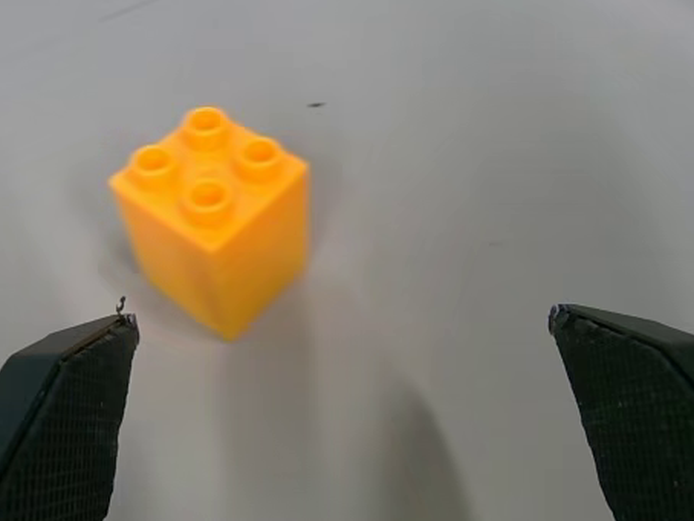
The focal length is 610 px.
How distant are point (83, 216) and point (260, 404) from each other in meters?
0.08

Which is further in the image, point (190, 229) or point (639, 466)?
point (190, 229)

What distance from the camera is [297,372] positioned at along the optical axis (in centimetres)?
14.9

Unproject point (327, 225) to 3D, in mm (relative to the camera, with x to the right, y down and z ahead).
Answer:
(-6, -10, 174)

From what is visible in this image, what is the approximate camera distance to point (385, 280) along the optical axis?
0.17m

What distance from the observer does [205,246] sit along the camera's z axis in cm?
12.5

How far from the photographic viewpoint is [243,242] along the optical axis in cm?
13.2

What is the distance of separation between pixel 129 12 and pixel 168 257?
137mm

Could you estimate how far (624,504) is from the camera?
0.08 meters

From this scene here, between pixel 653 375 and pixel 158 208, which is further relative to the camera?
pixel 158 208

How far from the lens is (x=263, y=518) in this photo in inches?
4.93

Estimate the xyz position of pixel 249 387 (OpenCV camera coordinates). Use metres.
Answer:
(-0.024, 0.031, 0.145)

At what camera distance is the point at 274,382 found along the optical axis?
147 mm

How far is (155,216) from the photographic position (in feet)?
0.42

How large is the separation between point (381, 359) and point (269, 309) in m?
0.03

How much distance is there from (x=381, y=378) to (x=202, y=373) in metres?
0.04

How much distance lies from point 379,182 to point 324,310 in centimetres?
4.7

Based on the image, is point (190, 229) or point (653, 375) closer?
point (653, 375)

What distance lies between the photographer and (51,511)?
0.203 ft

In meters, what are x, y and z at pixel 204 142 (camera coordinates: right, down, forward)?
(-0.033, -0.027, 0.138)
